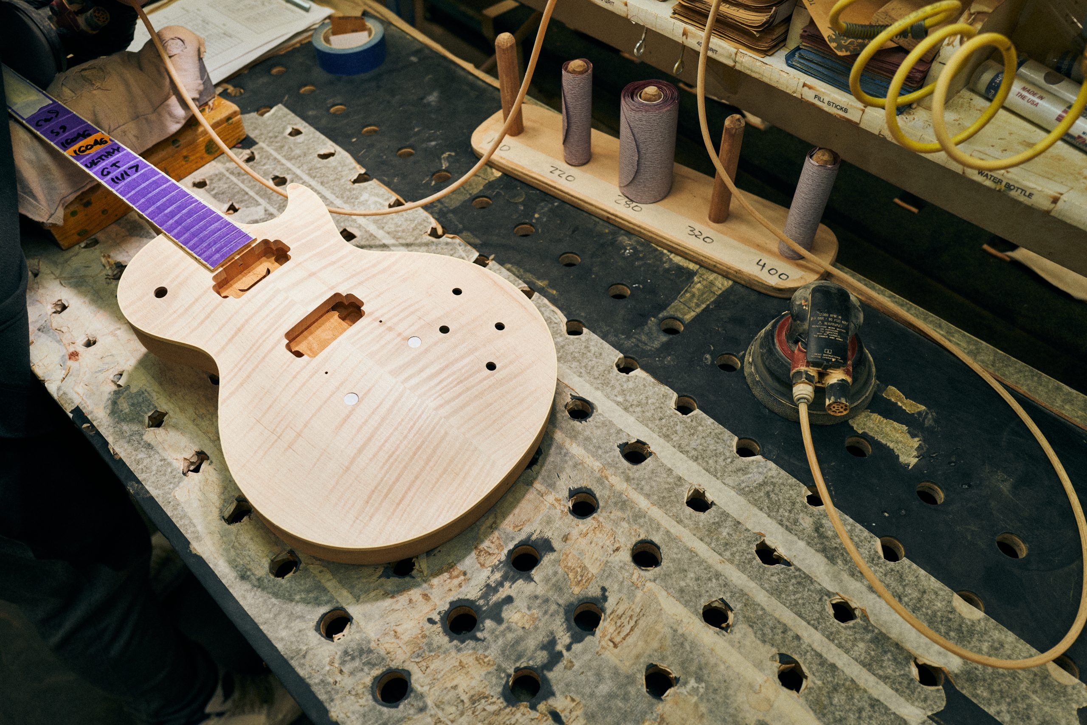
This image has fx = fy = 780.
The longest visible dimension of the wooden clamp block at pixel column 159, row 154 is 30 cm.
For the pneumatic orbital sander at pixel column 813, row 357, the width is 15 cm.
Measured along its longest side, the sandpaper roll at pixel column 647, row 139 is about 15 cm.
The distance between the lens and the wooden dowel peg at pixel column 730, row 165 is 94 cm.
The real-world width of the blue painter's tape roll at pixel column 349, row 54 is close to 10 cm.
